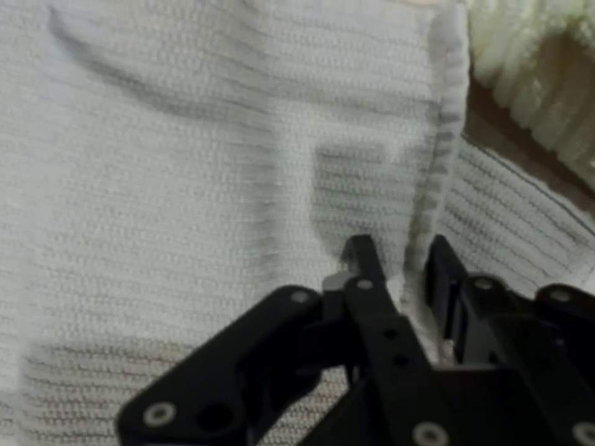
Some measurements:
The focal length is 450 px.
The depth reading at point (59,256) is 15 cm.
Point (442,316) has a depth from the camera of 15 cm.
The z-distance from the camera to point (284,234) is 16 cm.
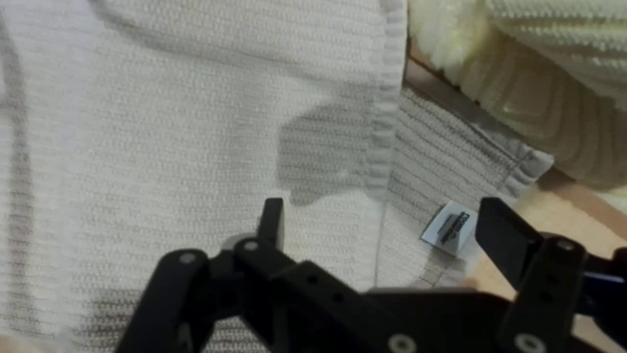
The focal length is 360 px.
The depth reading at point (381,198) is 18 cm.
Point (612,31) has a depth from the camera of 12 cm.
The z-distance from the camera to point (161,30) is 16 cm.
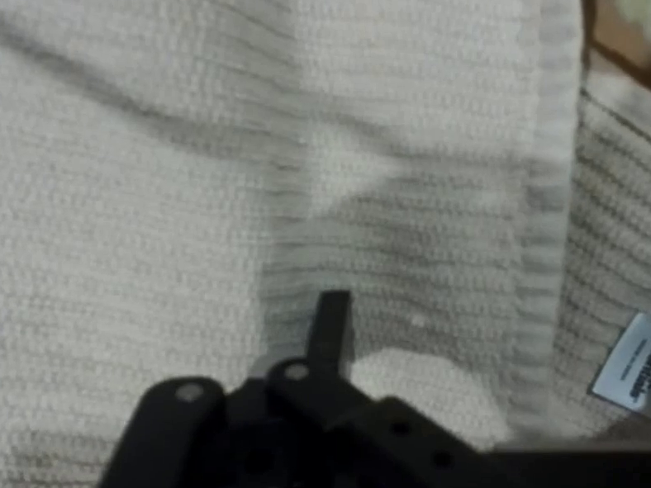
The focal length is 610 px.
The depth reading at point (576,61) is 14 cm.
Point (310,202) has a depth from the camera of 16 cm.
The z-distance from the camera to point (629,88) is 14 cm.
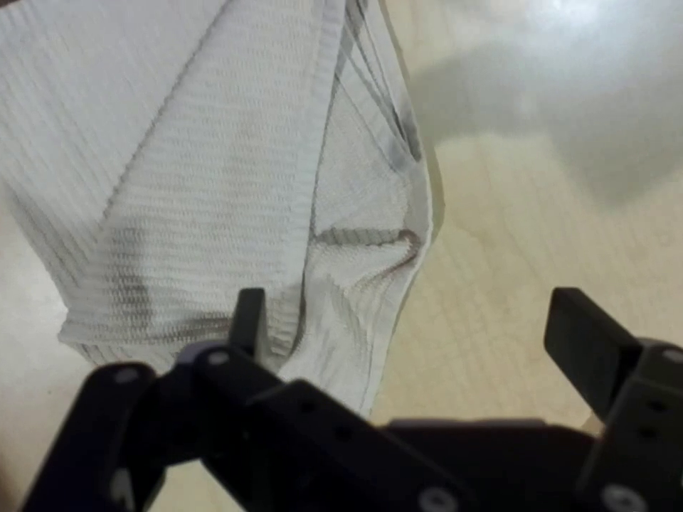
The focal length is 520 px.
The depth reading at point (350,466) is 8 cm.
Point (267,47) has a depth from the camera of 25 cm.
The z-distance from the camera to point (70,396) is 31 cm.
